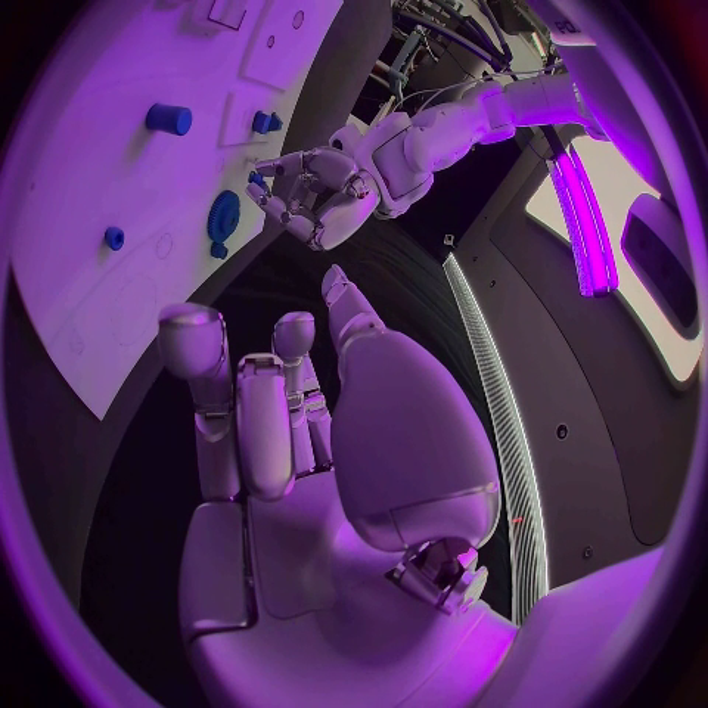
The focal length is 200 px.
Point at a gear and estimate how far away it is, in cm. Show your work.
Location: (223, 219)
Edges: (220, 243), (227, 190)
Apparent size = √((227 - 220)² + (243 - 190)²) = 53 px
True size ≈ 6.0 cm
Depth = focal length × true size / apparent size = 200 × 6.0 / 53 = 22.6 cm
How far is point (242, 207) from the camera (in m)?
0.265
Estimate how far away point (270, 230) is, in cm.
46.2
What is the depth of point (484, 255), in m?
2.311
